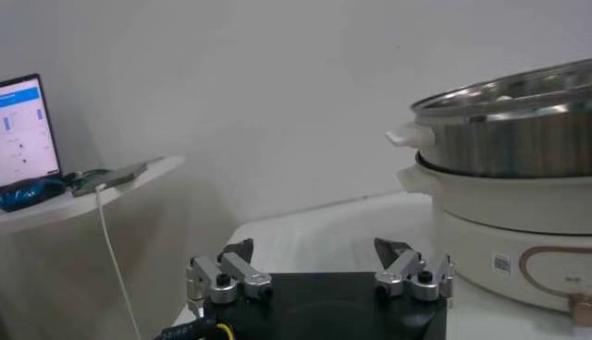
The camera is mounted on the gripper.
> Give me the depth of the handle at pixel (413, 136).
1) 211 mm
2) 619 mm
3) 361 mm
3
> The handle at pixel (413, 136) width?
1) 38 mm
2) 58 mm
2
